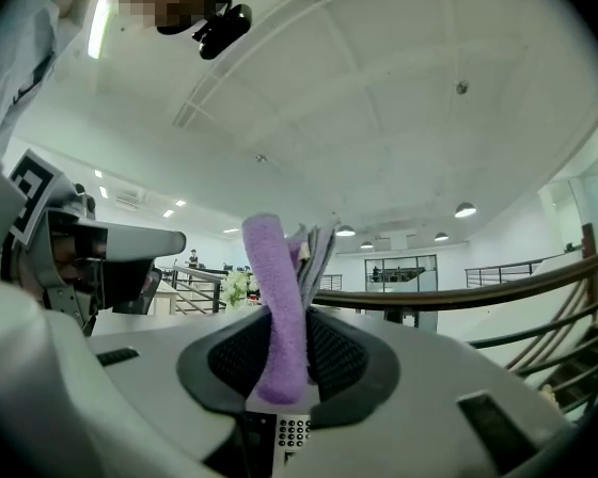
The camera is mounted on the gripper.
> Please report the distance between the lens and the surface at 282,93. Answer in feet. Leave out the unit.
6
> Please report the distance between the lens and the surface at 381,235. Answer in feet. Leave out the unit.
20
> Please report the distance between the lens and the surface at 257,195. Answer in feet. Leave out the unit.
12
